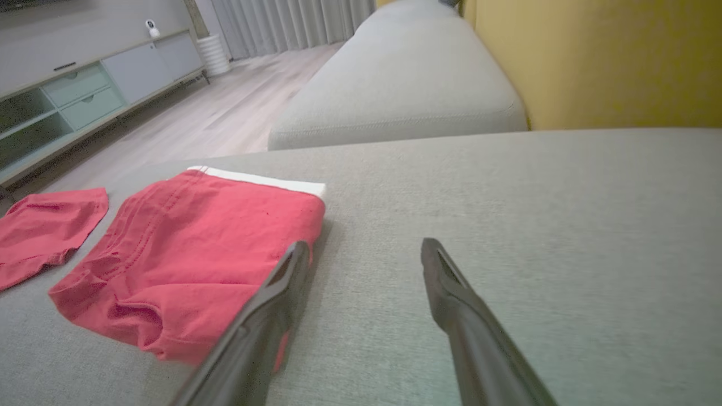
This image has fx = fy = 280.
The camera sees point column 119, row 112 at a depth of 2.02 m.
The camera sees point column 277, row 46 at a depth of 3.66 m.
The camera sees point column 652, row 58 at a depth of 0.37 m.
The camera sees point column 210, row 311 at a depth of 0.16 m.
